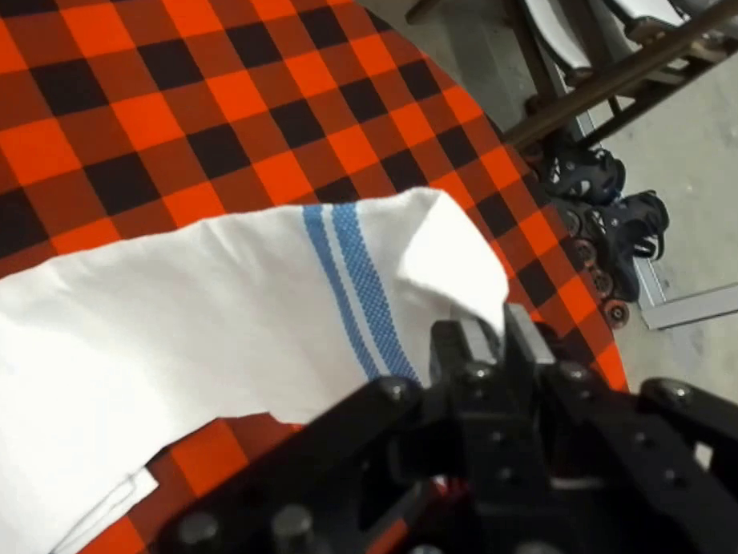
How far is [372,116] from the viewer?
54.8cm

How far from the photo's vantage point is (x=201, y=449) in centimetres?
39.3

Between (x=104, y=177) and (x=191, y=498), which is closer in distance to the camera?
(x=191, y=498)

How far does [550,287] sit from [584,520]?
0.525m

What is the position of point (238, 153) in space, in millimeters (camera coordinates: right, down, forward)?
(-104, -99, 471)

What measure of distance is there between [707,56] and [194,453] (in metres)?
1.207

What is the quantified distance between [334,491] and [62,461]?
0.315m

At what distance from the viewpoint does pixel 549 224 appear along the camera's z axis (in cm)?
61.9

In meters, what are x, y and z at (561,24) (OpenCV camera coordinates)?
(0.440, -0.578, 1.340)

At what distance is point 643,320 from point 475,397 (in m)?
1.758

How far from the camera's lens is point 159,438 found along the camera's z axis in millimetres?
375

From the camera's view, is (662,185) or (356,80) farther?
(662,185)

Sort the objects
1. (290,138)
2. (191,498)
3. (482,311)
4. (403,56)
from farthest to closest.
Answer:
1. (403,56)
2. (290,138)
3. (191,498)
4. (482,311)

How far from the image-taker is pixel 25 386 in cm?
34.5

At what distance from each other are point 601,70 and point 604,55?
3.1cm

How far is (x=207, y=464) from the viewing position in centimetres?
39.2

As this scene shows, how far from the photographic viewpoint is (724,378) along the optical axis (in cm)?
179.2

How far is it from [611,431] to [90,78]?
44.7 cm

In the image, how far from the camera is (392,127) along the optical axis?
55.4 cm

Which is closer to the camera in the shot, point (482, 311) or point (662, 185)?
point (482, 311)

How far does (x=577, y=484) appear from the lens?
100mm

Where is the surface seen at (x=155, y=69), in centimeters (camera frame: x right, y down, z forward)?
(-16.5, -16.1, 45.9)

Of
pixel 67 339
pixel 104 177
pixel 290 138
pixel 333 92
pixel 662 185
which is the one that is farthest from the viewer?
pixel 662 185
